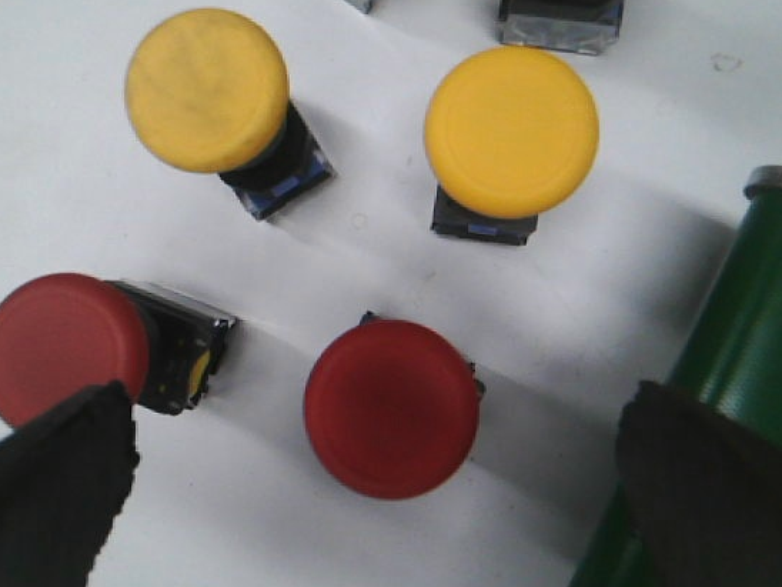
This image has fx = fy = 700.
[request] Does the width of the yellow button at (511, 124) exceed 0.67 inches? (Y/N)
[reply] Y
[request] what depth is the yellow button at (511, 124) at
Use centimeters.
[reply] 15.3
